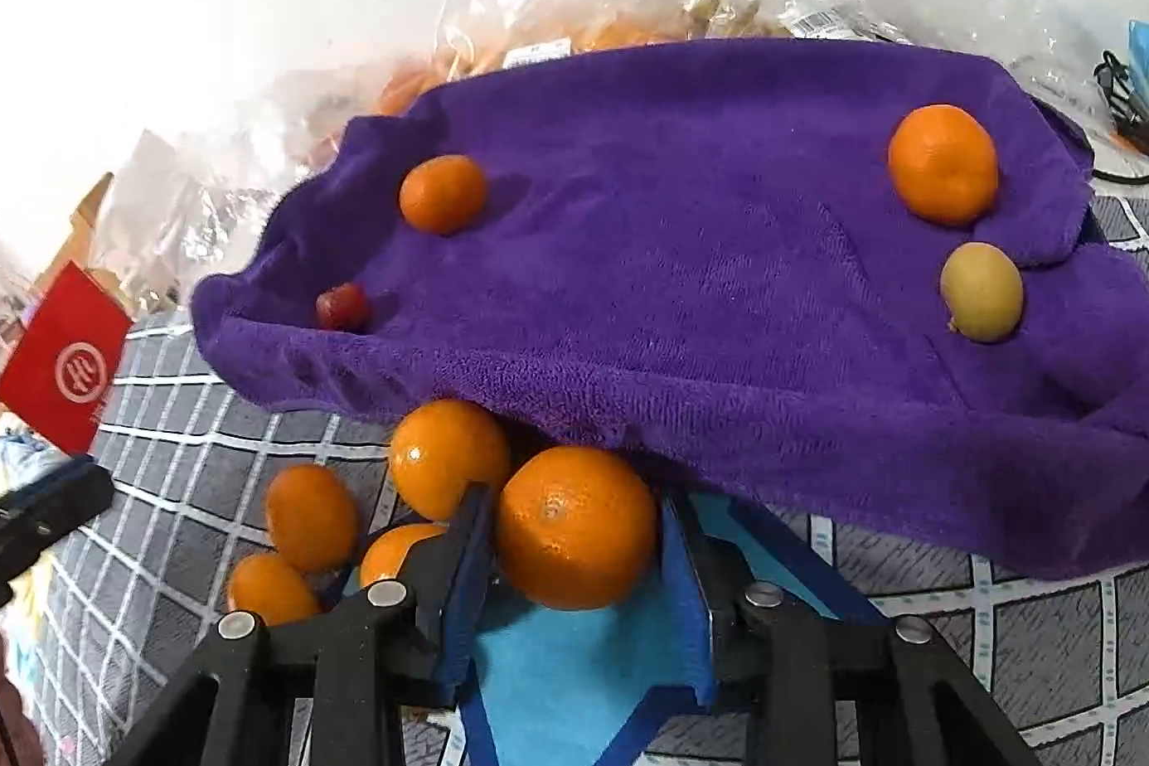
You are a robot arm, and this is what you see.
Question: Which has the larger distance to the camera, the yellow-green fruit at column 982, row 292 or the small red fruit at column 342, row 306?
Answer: small red fruit

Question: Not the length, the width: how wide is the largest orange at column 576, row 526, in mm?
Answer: 35

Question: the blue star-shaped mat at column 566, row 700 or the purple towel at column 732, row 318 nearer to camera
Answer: blue star-shaped mat

